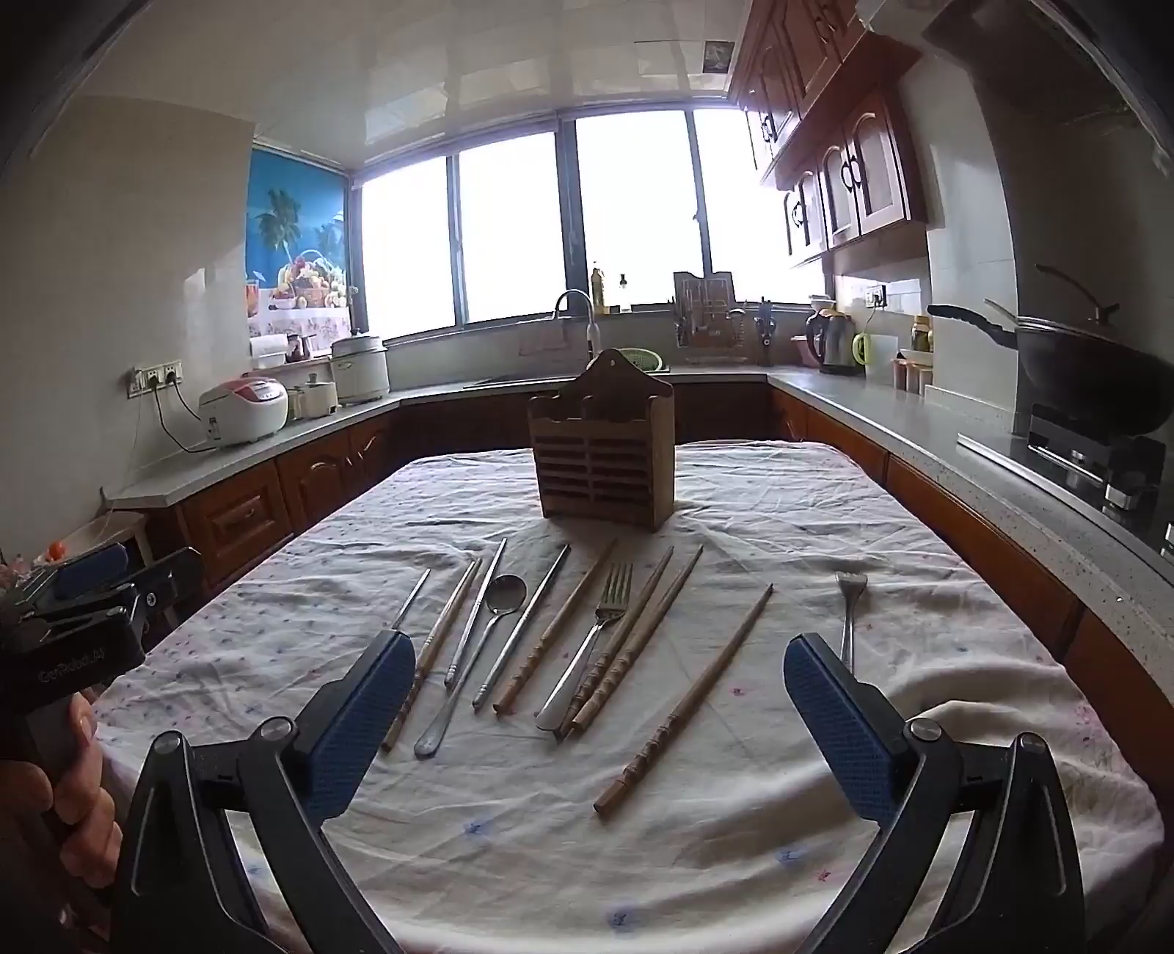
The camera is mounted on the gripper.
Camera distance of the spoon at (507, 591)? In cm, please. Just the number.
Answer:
35
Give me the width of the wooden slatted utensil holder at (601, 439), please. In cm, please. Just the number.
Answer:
16
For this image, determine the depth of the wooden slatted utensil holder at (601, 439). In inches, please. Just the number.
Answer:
18
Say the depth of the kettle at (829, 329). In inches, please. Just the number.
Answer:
56
